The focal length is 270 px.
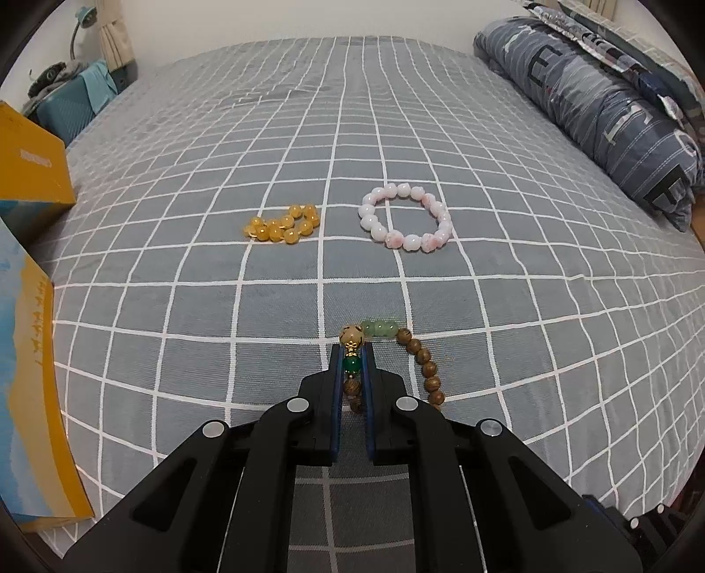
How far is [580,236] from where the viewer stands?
8.01 inches

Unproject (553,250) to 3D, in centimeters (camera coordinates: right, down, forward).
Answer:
(17.8, -3.4, 18.8)

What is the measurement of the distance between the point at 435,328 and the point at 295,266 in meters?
0.09

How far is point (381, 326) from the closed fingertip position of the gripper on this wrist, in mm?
26

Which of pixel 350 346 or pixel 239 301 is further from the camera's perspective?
pixel 239 301

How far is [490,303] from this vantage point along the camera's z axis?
0.16 metres

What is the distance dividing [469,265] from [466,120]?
357 mm

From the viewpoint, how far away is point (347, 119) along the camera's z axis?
1.044ft

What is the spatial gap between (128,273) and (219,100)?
18.11 inches

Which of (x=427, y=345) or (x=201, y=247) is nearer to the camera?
(x=427, y=345)

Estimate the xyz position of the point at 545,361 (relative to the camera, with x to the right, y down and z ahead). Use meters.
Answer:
(0.124, 0.046, 0.136)

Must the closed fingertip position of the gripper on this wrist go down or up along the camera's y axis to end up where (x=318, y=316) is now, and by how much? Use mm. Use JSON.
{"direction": "up", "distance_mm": 20}

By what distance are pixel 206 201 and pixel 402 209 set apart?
16.7 centimetres

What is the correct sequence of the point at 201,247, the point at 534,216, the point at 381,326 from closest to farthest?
the point at 381,326 → the point at 201,247 → the point at 534,216

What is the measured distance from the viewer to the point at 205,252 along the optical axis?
0.559ft

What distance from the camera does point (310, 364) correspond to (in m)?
0.13

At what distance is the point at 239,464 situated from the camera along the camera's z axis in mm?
60

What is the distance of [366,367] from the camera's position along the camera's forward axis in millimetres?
101

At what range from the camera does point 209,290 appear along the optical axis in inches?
6.04

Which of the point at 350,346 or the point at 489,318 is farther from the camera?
the point at 489,318

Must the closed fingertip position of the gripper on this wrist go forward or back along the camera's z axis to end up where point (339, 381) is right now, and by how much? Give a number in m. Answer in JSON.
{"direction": "back", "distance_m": 0.039}

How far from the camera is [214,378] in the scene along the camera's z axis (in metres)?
0.13

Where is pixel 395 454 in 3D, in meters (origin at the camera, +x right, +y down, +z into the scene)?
(0.012, 0.045, 0.063)

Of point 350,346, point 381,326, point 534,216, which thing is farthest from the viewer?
point 534,216

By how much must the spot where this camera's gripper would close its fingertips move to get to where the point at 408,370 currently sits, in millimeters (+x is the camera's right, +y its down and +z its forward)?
(30, 7, 2)

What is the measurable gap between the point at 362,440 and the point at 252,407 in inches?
2.22

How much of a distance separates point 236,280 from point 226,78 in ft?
2.34
